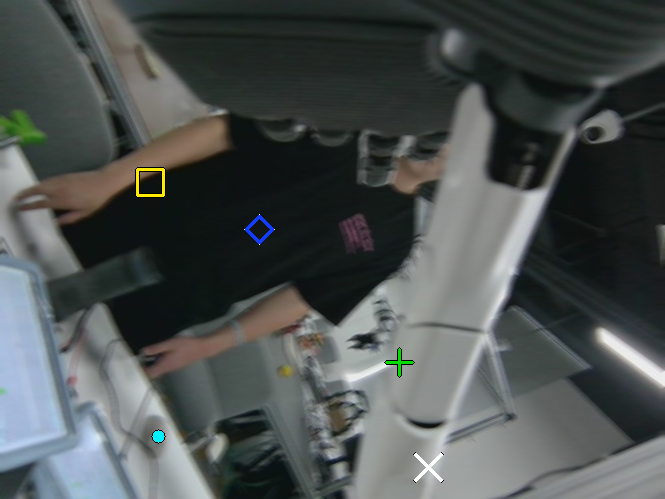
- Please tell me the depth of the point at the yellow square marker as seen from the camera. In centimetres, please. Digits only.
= 103.6
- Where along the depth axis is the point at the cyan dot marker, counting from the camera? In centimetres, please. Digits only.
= 99.4
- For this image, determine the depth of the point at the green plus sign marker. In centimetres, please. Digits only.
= 12.4
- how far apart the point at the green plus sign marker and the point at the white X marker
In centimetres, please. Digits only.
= 6.0
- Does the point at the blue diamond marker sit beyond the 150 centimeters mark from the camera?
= no
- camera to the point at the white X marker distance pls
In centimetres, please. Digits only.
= 16.2
